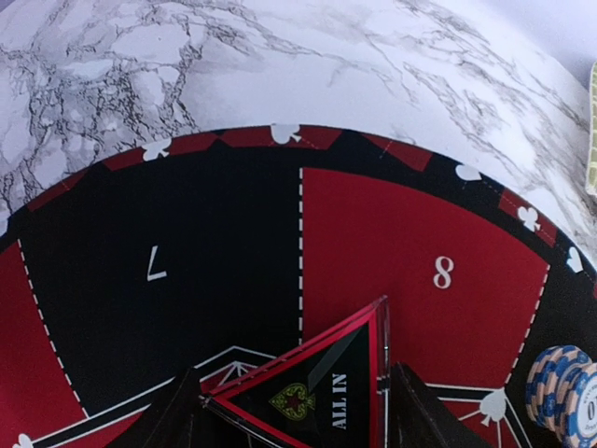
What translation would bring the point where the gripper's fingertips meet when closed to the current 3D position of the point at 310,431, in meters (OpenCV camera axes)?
(0.005, 0.014, -0.007)

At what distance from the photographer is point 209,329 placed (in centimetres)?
11.0

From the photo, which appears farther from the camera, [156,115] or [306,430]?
[156,115]

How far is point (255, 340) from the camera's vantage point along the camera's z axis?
11.0cm

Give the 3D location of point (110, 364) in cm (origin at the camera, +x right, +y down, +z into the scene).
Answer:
(-6.9, 5.5, 10.2)

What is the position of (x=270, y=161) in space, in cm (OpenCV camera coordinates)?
(-0.8, -2.6, 13.7)

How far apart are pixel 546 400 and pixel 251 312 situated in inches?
5.18

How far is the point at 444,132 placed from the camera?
0.503ft

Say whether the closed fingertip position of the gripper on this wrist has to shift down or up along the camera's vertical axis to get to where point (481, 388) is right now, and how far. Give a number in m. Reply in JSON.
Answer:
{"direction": "down", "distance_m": 0.017}

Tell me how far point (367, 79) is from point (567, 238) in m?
0.14

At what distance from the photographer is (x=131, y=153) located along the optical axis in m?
0.14

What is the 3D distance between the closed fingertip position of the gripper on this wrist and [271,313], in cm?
2.9

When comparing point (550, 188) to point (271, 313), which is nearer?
point (271, 313)

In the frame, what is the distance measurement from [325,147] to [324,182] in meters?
0.02

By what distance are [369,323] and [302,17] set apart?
187 mm

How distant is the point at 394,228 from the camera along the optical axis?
129mm

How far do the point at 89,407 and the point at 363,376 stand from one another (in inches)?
4.12

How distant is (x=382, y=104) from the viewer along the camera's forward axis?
0.16 metres

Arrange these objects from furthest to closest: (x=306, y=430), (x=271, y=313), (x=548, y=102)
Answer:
(x=548, y=102) > (x=271, y=313) > (x=306, y=430)

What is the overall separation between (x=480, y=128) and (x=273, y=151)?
0.12m

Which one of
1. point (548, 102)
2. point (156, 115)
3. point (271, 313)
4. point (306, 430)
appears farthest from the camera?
point (548, 102)

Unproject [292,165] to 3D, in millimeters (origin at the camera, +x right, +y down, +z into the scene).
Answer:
(1, -24, 137)

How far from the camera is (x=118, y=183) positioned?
0.13 m

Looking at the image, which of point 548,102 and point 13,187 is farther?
point 548,102

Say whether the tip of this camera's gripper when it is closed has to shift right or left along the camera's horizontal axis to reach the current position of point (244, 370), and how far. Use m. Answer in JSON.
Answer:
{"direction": "left", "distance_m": 0.017}

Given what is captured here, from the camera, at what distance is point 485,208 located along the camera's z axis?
135 millimetres

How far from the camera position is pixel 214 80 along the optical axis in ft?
0.51
